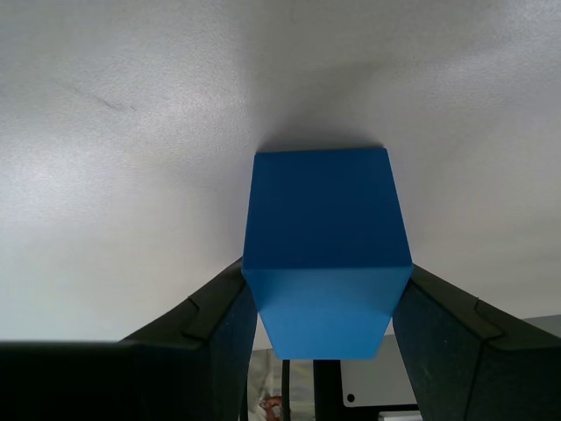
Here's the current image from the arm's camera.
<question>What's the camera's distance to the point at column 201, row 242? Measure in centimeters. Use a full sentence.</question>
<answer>From the viewpoint of this photo, the point at column 201, row 242 is 13.2 centimeters away.</answer>
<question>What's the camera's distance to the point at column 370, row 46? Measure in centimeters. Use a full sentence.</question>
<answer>Relative to the camera, the point at column 370, row 46 sits at a depth of 7.2 centimeters.</answer>
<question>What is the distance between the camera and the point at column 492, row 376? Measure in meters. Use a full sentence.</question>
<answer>Looking through the camera, the point at column 492, row 376 is about 0.056 meters away.</answer>
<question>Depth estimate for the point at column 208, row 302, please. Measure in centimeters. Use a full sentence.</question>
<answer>The camera sees the point at column 208, row 302 at a depth of 7.1 centimeters.</answer>
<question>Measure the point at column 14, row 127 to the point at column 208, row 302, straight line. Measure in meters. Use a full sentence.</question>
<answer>The actual distance between the point at column 14, row 127 and the point at column 208, row 302 is close to 0.067 meters.</answer>
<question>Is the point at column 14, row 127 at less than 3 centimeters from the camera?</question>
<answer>No.</answer>
